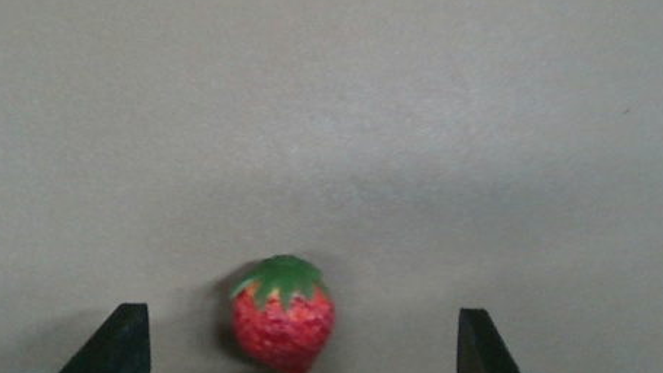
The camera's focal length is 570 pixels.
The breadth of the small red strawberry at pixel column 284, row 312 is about 3.1 centimeters.
